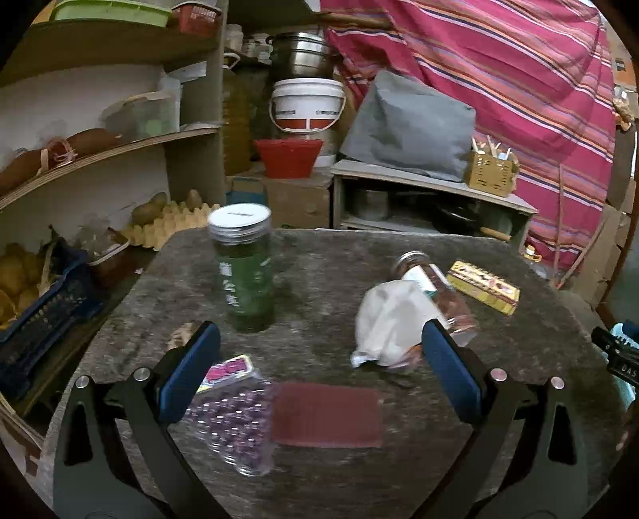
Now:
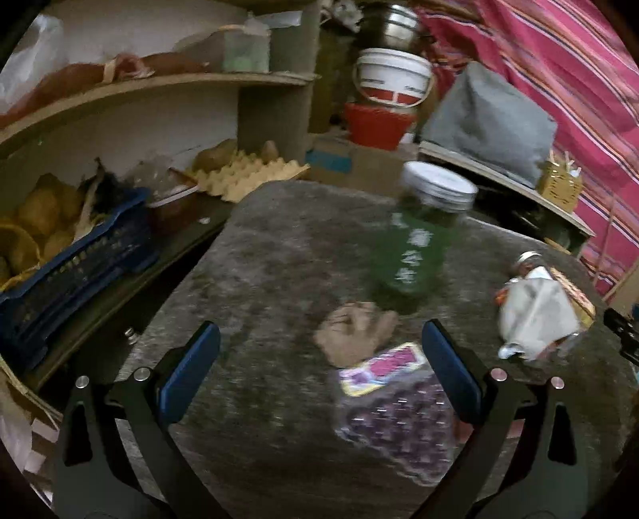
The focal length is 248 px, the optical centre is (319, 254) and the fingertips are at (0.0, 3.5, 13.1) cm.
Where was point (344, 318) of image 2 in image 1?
[177, 336]
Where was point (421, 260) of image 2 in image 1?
[234, 286]
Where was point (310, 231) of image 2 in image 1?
[195, 271]
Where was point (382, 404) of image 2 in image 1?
[207, 401]
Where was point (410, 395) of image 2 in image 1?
[232, 397]
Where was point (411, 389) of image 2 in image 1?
[234, 391]
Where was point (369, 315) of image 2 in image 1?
[192, 332]
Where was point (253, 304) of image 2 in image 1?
[143, 332]
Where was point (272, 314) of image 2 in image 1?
[154, 338]
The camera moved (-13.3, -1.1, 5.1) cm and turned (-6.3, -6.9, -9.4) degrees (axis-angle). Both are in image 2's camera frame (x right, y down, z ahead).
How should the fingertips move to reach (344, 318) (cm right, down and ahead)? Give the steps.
In image 1: (177, 336)
Lens distortion: too large to triangulate
Depth by eye ~ 16.6 cm
Right of the camera ~ 1.7 cm
Down from the camera ~ 4.5 cm
Offset = (right, down, depth) - fingertips = (1.7, 4.5, 16.6) - (0.0, 3.5, 13.1) = (1.7, 1.0, 3.5) cm
If I closed now, would that point be between the fingertips? no
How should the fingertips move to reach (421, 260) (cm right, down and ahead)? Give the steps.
In image 1: (234, 286)
Lens distortion: too large to triangulate
Depth by eye ~ 18.1 cm
Right of the camera ~ 7.9 cm
Down from the camera ~ 0.5 cm
Offset = (right, down, depth) - fingertips = (7.9, 0.5, 18.1) - (0.0, 3.5, 13.1) = (7.9, -3.0, 5.0) cm
If I closed now, would that point be between the fingertips? no
